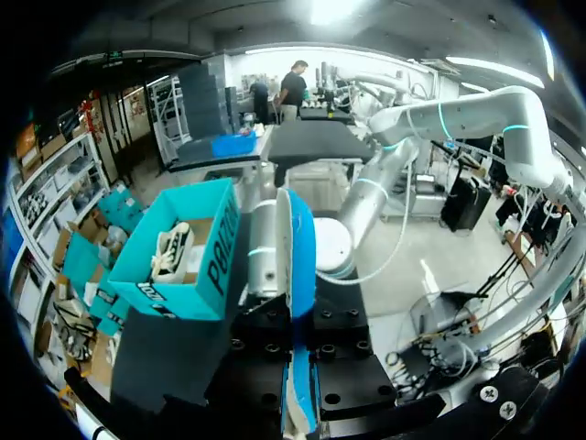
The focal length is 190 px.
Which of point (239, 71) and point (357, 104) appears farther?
point (239, 71)

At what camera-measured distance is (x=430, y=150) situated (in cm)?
151.1

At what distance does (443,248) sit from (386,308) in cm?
90.6

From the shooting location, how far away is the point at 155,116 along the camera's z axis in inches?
106.35

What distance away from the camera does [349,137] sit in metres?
1.448

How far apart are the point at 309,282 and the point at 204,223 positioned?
64.4 centimetres

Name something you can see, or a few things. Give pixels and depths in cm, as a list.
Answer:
- insole (298, 265): 9.2 cm

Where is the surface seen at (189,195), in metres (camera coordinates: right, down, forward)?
(-0.393, -0.106, 0.612)

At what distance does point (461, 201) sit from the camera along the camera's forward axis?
1.418 m

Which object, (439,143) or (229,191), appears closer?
(229,191)

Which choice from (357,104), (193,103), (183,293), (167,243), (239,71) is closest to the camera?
(183,293)

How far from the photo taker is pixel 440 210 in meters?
1.640

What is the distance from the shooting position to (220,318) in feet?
1.281

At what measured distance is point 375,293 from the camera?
1.195 metres

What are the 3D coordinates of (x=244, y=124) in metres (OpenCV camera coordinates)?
(-0.500, -0.945, 1.592)

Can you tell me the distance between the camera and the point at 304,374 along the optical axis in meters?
0.086

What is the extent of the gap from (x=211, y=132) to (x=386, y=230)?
6.029 ft

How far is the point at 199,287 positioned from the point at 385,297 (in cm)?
121.6
